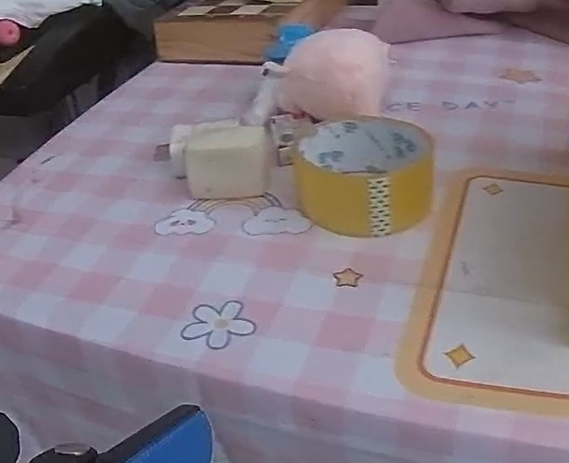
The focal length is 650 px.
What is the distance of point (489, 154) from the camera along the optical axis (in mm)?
470

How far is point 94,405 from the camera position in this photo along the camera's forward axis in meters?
0.39

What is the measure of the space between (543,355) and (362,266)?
0.390ft

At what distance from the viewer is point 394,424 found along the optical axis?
29.1 cm

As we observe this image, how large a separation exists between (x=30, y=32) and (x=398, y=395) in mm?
700

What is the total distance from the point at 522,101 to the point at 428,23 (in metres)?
0.17

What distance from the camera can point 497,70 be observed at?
23.36 inches

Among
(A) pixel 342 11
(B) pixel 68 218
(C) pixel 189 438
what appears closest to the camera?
(C) pixel 189 438

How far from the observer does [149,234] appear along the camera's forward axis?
432 millimetres

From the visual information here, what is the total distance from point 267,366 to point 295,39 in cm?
33.1

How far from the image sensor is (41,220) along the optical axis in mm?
464

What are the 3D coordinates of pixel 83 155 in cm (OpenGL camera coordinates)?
(-17.2, 6.4, -54.1)

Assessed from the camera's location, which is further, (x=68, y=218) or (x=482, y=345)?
(x=68, y=218)

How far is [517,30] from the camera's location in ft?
2.25

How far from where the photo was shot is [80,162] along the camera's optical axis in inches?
20.87

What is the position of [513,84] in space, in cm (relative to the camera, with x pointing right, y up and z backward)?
(20.6, 13.7, -56.6)

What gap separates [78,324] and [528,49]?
0.52 meters

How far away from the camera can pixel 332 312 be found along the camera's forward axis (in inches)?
13.88

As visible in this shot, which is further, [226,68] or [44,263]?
[226,68]

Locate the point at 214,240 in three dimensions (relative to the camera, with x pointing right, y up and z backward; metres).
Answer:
(-0.045, -0.005, -0.419)

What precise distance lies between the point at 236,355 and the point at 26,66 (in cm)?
54.3

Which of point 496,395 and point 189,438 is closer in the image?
point 189,438

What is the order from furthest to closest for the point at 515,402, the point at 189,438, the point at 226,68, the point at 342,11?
the point at 342,11, the point at 226,68, the point at 515,402, the point at 189,438
